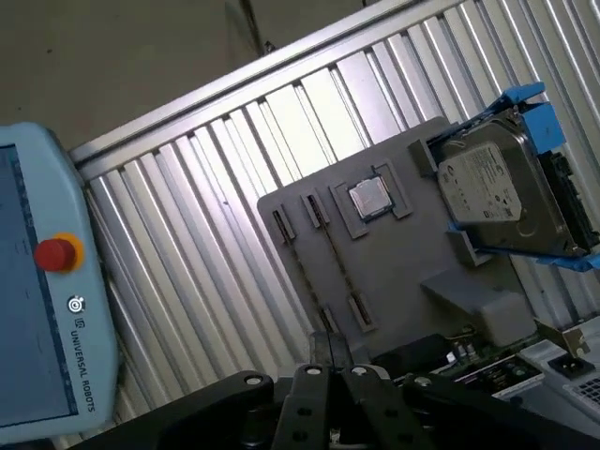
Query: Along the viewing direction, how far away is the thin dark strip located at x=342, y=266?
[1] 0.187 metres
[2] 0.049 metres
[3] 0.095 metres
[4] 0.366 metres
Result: 4
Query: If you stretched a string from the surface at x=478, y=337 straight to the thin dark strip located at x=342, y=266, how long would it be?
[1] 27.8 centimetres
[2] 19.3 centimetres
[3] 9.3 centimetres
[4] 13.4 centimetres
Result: 4
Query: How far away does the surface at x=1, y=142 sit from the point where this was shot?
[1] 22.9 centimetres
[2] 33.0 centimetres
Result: 2
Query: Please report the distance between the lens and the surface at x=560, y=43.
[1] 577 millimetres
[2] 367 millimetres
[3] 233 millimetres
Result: 2
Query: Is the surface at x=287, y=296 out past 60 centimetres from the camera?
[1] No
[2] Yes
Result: 1
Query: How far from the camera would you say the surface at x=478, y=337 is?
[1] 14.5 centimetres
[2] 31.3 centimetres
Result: 2
